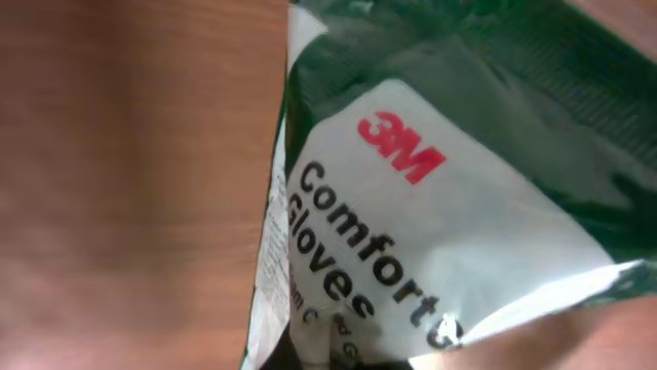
**Question:** Could you estimate how far the spot at x=249, y=154 is from the camera?
[A] 94 millimeters
[B] 56 millimeters
[C] 263 millimeters
[D] 157 millimeters
**Answer:** [C] 263 millimeters

**Question:** What depth would a depth sensor at the camera report for the spot at x=252, y=153?
[A] 548 millimeters
[B] 126 millimeters
[C] 1143 millimeters
[D] 263 millimeters
**Answer:** [D] 263 millimeters

**Question:** What is the distance between the camera and the spot at x=175, y=143?
[A] 125 millimeters
[B] 249 millimeters
[C] 63 millimeters
[D] 497 millimeters
**Answer:** [B] 249 millimeters

**Question:** Give me the direct distance from the spot at x=175, y=143 to the spot at x=52, y=341.
[A] 351 millimeters
[B] 174 millimeters
**Answer:** [B] 174 millimeters

**Question:** How far from the camera would you say the spot at x=38, y=67 is?
[A] 144 millimeters
[B] 224 millimeters
**Answer:** [B] 224 millimeters

